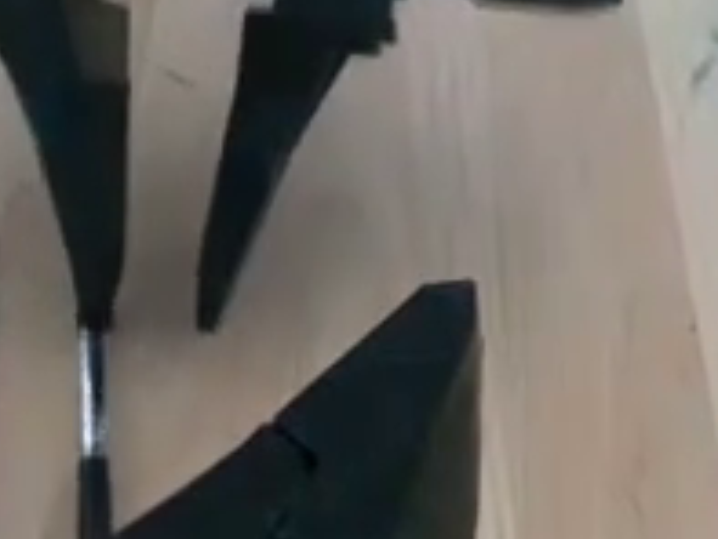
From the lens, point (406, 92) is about 323 millimeters away.
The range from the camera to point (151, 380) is 269 millimeters.
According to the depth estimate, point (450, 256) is 293 millimeters from the camera.
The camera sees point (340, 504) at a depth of 67 millimeters.
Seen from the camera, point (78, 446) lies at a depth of 258 millimeters.
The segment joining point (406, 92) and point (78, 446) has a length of 128 millimeters.
